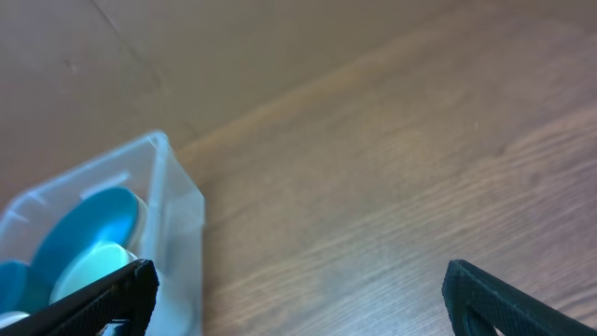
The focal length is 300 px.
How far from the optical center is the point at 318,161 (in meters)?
0.486

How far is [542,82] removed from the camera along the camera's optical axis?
429mm

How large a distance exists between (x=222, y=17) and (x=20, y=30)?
31.0 cm

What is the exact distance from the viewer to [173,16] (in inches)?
20.27

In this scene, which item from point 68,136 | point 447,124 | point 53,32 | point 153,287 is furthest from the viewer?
point 68,136

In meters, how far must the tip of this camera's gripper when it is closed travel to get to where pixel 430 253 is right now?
0.288

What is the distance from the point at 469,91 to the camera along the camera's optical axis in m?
0.467

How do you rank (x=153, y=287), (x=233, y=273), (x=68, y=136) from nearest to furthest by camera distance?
(x=153, y=287) < (x=233, y=273) < (x=68, y=136)

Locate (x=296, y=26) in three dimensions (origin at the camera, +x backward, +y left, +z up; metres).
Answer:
(-0.585, -0.001, 0.272)

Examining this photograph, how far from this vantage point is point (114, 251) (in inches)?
12.11

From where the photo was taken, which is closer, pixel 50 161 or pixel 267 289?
pixel 267 289

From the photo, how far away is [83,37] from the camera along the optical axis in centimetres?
49.5

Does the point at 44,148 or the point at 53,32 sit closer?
the point at 53,32

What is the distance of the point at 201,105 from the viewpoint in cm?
62.7

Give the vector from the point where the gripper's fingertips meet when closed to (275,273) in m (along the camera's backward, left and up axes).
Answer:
(-0.289, 0.025, -0.101)

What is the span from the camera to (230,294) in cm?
38.8

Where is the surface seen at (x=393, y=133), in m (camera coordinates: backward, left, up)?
(-0.467, -0.150, 0.051)

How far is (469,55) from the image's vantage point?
20.57 inches

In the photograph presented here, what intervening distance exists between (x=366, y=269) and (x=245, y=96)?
441 mm

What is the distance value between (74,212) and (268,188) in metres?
0.305

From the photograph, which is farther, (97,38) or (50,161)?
(50,161)

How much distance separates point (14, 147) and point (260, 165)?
47.7 cm

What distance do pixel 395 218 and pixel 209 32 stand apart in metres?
0.451

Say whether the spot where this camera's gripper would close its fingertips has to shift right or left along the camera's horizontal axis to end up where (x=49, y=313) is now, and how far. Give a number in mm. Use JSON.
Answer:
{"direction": "left", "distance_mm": 50}

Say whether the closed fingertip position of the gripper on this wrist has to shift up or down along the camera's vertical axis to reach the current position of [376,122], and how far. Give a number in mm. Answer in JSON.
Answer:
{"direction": "up", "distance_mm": 107}

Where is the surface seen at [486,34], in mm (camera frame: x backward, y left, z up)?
(-543, -346, 241)

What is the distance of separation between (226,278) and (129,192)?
0.634 ft
